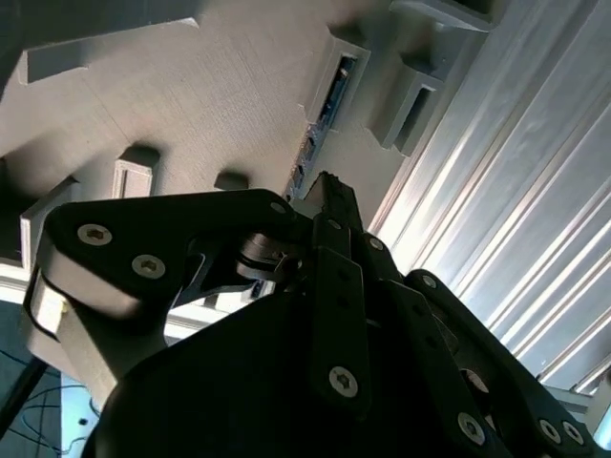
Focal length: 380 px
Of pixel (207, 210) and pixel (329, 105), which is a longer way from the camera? pixel (329, 105)
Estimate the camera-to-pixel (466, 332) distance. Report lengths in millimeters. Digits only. 108
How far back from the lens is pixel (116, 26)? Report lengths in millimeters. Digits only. 88
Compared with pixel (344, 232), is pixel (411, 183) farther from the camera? yes
